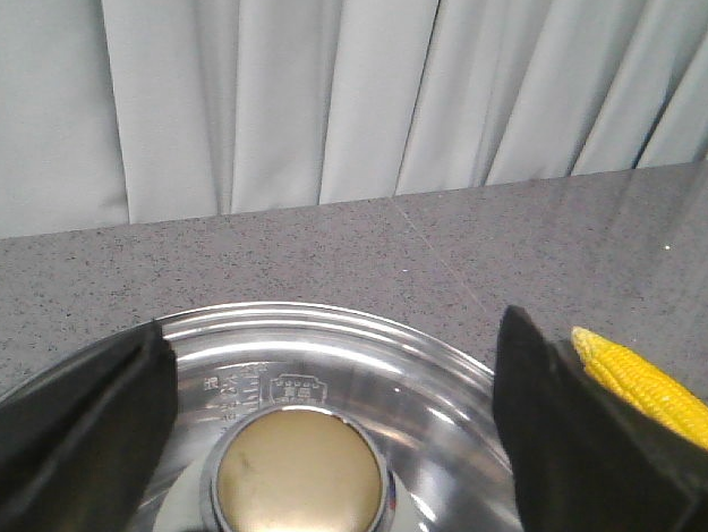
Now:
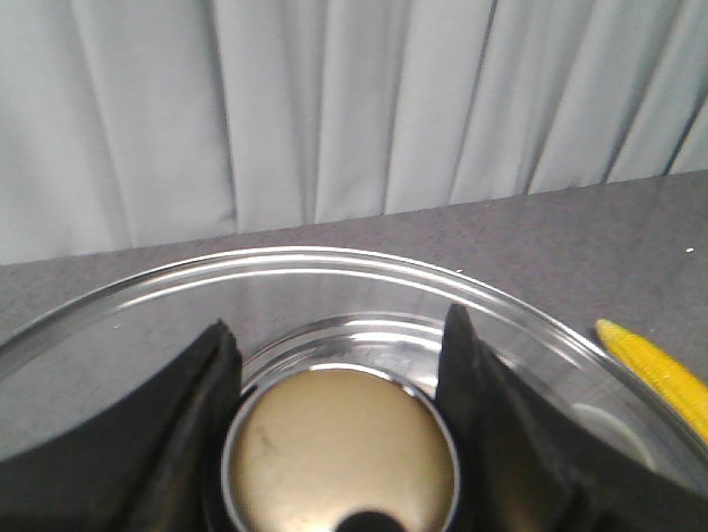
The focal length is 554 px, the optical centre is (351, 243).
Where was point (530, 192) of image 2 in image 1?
[488, 183]
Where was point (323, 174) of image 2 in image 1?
[239, 150]
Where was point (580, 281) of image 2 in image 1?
[548, 283]
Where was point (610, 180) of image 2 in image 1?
[575, 172]
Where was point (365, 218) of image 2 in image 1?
[294, 208]
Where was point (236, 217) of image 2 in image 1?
[126, 204]
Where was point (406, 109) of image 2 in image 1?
[341, 72]
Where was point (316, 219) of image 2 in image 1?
[232, 209]
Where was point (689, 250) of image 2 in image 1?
[666, 248]
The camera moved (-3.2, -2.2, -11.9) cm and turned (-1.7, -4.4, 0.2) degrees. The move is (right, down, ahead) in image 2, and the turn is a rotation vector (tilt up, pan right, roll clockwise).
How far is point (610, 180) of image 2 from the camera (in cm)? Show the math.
Same point in image 1: (575, 172)
Lens distortion: small
With the camera's turn undone = (575, 172) rotated by (1.7, 4.4, -0.2) degrees = (627, 152)
Shift in y = 152 - 180 = -28 px
Pixels from centre = 152 - 243 = -91 px
Depth = (focal length · move down - pixels from centre · move ahead) / shift = (554 · (-2.2) - (-91) · (-11.9)) / (-28) = (-1218.8 - 1082.9) / (-28) = -2301.7 / (-28) = 82.2 cm
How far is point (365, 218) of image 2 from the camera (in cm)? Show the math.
Same point in image 1: (294, 208)
Lens distortion: small
With the camera's turn undone = (294, 208) rotated by (1.7, 4.4, -0.2) degrees = (337, 192)
Shift in x = 337 - 365 = -28 px
Pixels from centre = 337 - 351 = -14 px
Depth = (focal length · move right - pixels from centre · move ahead) / shift = (554 · (-3.2) - (-14) · (-11.9)) / (-28) = (-1772.8 - 166.6) / (-28) = -1939.4 / (-28) = 69.3 cm
